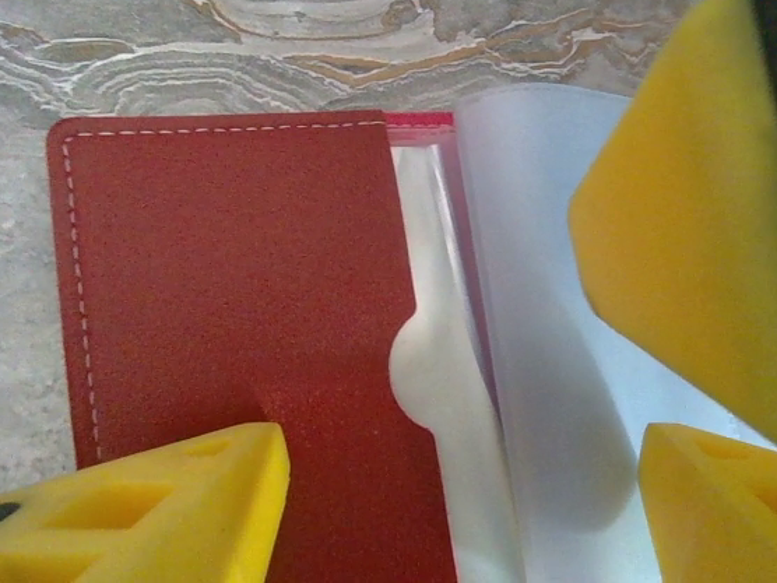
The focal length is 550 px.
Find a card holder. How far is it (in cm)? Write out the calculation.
Location: (238, 290)
Opposite edges: (65, 349), (390, 346)
Size in pixels = sqrt((390 - 65)**2 + (349 - 346)**2) = 325 px
Real size ~ 5.5 cm
Depth = focal length * real size / size in pixels = 550 * 5.5 / 325 = 9.3 cm
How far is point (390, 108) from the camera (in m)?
0.119
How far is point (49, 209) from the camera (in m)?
0.101
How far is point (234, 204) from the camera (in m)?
0.100
